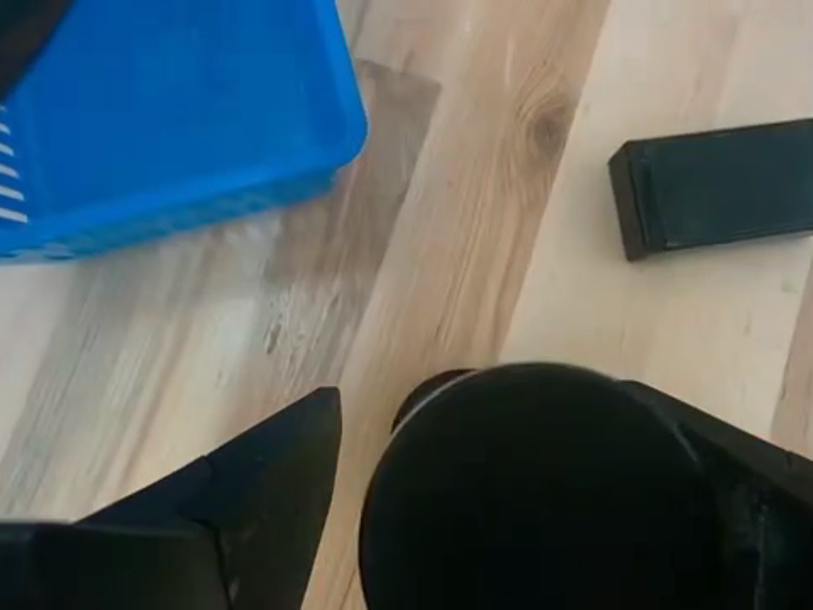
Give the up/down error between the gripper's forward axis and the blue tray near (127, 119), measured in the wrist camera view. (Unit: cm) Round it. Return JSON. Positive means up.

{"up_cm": 5}

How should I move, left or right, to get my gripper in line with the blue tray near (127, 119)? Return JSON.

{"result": "left"}

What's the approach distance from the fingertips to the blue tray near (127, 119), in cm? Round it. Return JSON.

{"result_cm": 9}

